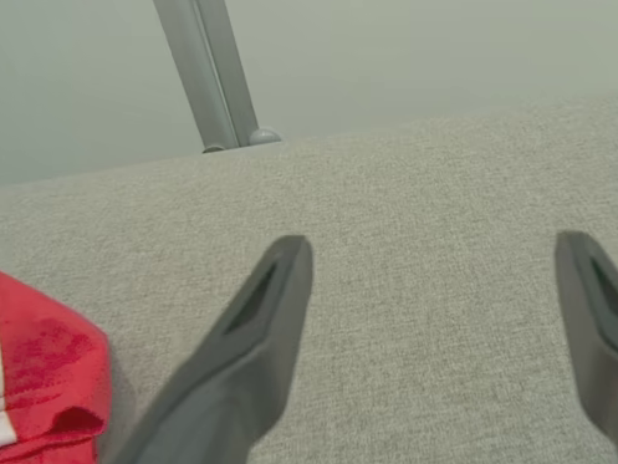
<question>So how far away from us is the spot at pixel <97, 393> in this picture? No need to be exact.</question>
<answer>23 cm</answer>
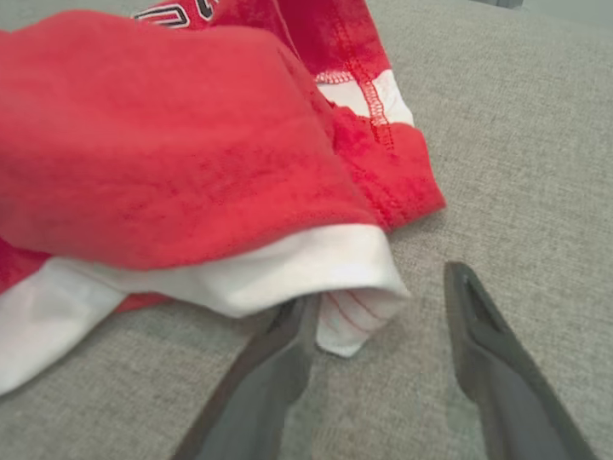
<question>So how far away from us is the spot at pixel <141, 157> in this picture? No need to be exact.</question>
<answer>9 cm</answer>
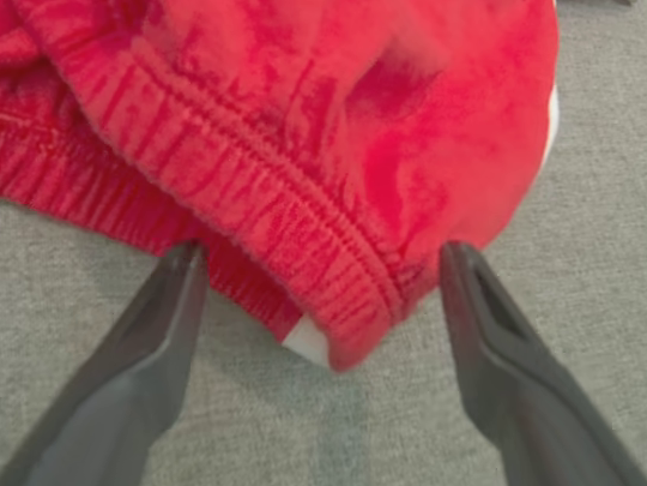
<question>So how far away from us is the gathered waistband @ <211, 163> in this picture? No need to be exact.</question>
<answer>9 cm</answer>
